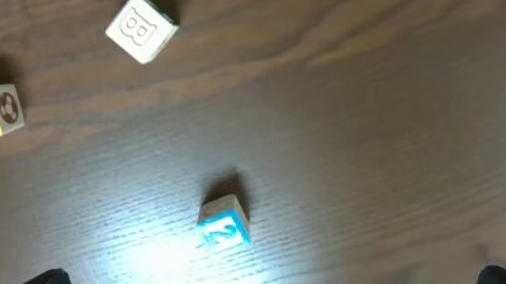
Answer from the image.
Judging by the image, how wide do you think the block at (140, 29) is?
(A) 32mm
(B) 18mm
A
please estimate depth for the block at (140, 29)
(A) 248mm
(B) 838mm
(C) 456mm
A
